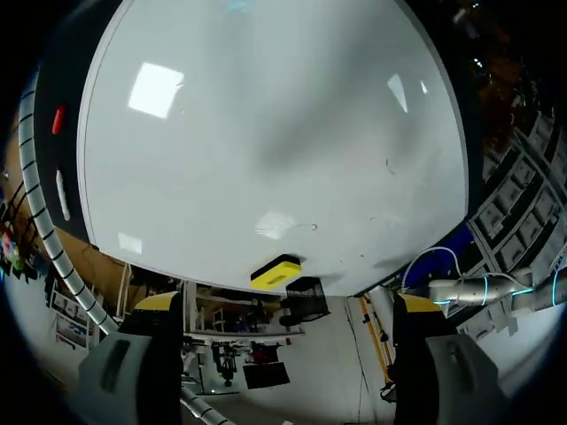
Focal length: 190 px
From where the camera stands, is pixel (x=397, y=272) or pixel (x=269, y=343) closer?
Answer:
pixel (x=397, y=272)
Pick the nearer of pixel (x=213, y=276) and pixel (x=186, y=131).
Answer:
pixel (x=186, y=131)
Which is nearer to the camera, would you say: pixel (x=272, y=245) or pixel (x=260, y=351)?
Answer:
pixel (x=272, y=245)
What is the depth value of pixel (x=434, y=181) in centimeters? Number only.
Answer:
26.4
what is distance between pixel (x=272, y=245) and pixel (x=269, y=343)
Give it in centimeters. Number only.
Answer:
248.1
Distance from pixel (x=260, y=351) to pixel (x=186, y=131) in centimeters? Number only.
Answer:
275.6
